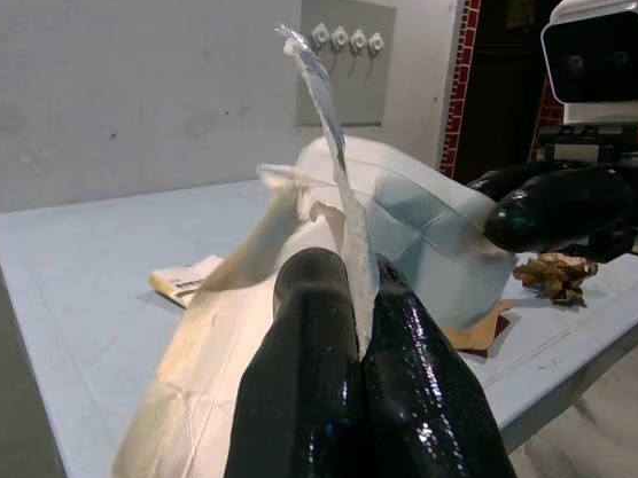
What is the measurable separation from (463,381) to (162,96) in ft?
3.111

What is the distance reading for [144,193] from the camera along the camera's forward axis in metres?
0.922

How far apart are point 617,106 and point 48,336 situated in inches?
18.47

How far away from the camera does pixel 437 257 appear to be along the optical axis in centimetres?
16.2

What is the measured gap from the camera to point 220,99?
3.202ft

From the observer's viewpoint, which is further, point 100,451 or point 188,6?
point 188,6

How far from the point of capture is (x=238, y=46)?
0.968 metres

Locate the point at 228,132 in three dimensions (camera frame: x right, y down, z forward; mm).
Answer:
(-197, -233, 1007)

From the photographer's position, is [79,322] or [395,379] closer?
[395,379]

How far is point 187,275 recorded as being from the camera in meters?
0.532

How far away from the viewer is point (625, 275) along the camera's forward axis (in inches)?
25.45

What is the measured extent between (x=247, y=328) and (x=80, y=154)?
851 mm

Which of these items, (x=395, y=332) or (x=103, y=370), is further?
(x=103, y=370)

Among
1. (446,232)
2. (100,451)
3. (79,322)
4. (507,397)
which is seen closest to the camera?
(446,232)

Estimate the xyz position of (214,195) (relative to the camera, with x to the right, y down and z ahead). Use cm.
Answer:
(-21.3, -8.8, 93.3)

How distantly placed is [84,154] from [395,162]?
33.03 inches

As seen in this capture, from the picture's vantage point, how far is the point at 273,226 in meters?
0.140

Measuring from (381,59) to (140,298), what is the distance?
98.5 centimetres

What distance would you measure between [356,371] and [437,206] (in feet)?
0.352

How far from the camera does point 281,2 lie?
1003mm

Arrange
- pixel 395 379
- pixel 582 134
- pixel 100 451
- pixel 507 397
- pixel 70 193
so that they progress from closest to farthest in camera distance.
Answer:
1. pixel 395 379
2. pixel 582 134
3. pixel 100 451
4. pixel 507 397
5. pixel 70 193

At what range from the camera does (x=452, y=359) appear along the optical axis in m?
0.064

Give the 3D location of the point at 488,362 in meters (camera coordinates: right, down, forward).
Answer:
(0.153, 0.112, 0.423)
